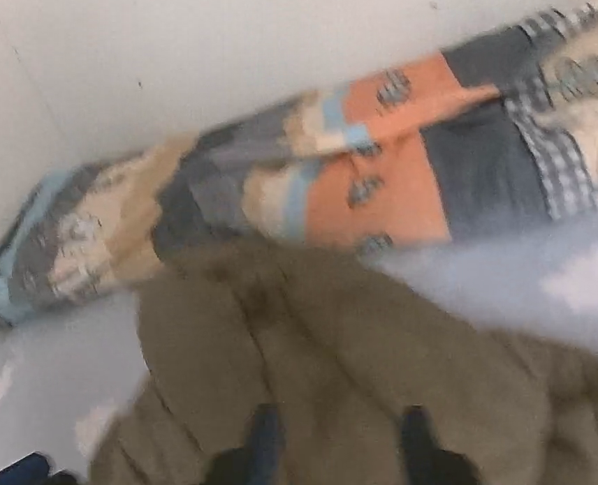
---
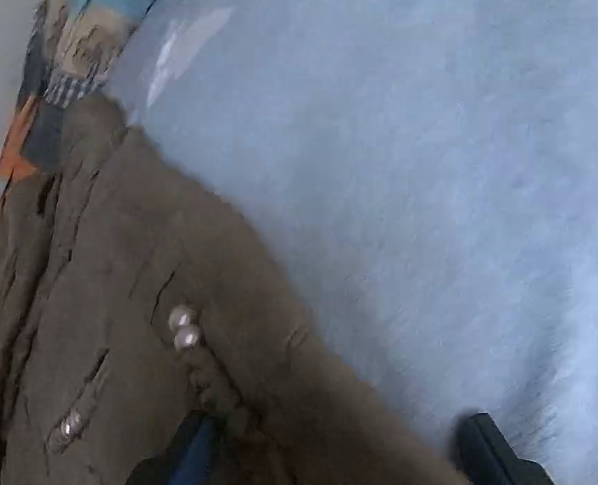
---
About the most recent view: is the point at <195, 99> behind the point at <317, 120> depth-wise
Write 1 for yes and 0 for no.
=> 1
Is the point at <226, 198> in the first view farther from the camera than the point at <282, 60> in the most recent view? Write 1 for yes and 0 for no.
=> 1
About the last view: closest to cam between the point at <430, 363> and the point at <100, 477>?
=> point at <430, 363>
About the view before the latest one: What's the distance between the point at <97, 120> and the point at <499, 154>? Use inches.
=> 43.1
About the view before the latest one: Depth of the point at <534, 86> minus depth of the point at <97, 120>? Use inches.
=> -25.2
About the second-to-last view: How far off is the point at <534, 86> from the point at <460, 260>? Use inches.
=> 10.6
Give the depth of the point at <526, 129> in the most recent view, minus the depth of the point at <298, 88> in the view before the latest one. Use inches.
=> -33.2
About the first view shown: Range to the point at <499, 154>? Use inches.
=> 17.3
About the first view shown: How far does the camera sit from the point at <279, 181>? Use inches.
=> 22.3
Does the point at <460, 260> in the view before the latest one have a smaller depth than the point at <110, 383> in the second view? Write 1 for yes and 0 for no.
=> 0
